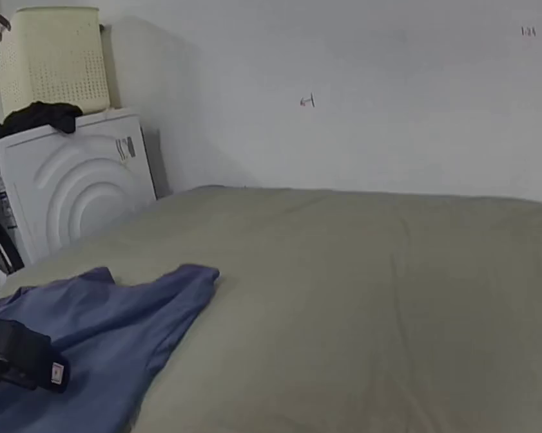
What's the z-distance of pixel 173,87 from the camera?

approximately 132.0 cm

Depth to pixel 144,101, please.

approximately 140.4 cm

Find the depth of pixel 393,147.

approximately 101.5 cm

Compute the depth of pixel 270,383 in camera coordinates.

approximately 28.4 cm

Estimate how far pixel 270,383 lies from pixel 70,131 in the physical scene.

approximately 101.3 cm

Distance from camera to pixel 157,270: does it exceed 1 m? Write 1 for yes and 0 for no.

0

